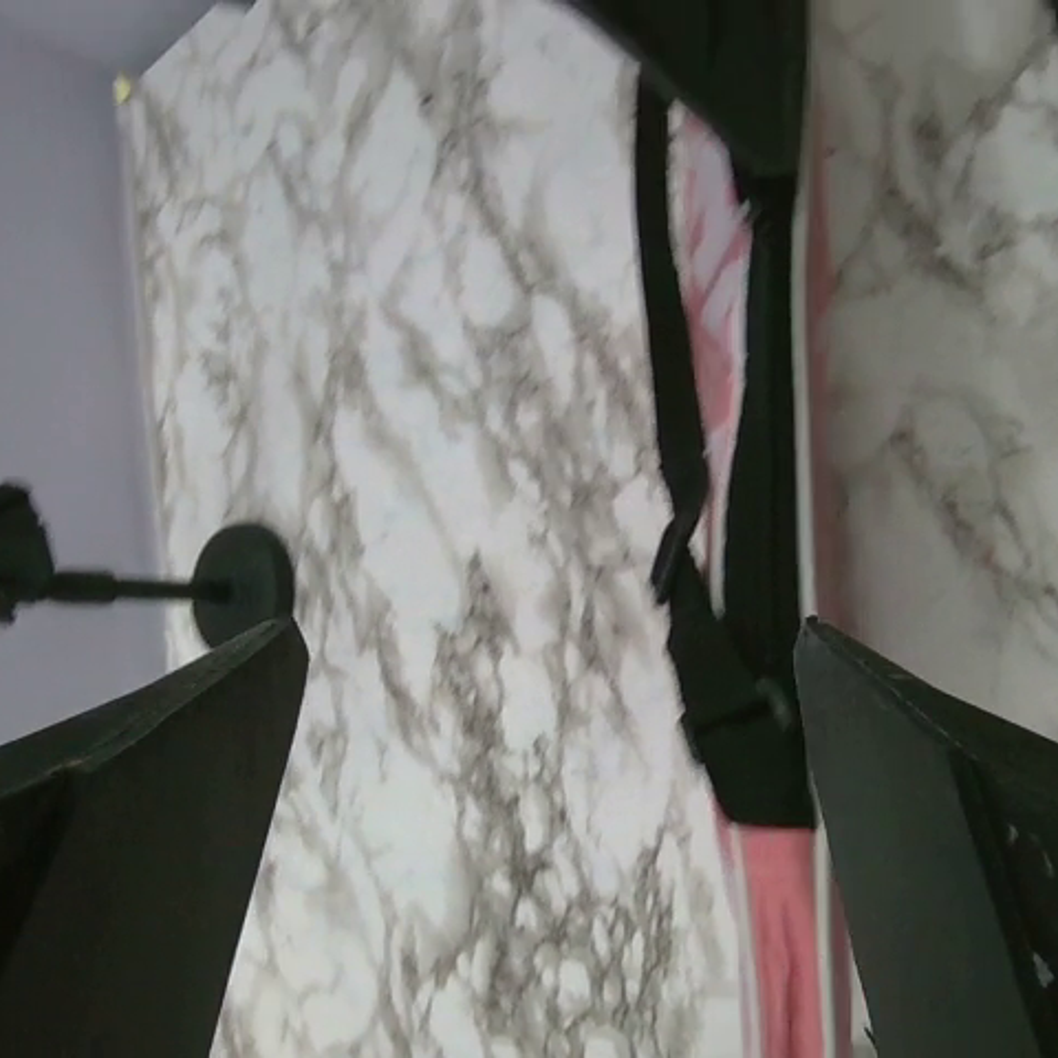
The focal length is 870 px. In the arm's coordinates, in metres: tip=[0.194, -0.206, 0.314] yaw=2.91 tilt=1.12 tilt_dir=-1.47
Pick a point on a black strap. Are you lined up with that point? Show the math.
Black strap: at (739, 693)
Going straight down, the gripper lands at: (715, 652)
Offset right in the picture ≈ 0.007 m
Offset up in the picture ≈ -0.009 m
Picture right, in the arm's axes = (cos(yaw), sin(yaw)) = (cos(2.91), sin(2.91)) = (-0.973, 0.230)
Picture up, in the arm's axes = (-sin(yaw), cos(yaw)) = (-0.230, -0.973)
Move = offset right × picture right + offset up × picture up = 0.007 × (-0.973, 0.230) + (-0.009) × (-0.230, -0.973) = (-0.005, 0.010) m
Target = tip + move = (0.194, -0.206) + (-0.005, 0.010) = (0.189, -0.196) m
Length of the move = √((-0.005)² + 0.010²) = 0.011 m
Lined up (within 0.02 m)? 0.011 < 0.02, so yes
